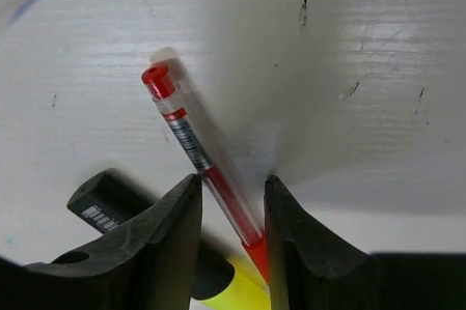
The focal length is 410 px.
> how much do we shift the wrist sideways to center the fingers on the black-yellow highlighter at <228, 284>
0.1 inches to the left
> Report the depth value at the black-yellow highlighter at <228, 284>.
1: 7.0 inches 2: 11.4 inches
1
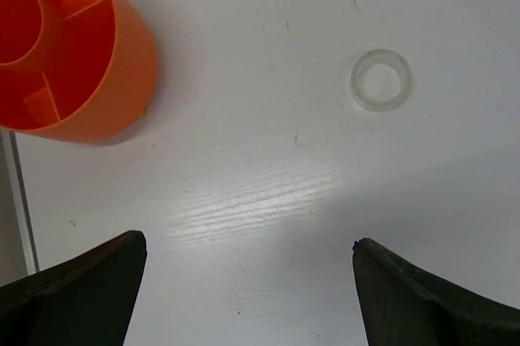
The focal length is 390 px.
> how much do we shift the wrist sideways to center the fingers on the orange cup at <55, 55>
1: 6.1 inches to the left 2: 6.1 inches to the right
1
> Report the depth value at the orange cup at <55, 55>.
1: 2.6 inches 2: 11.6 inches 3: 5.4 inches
2
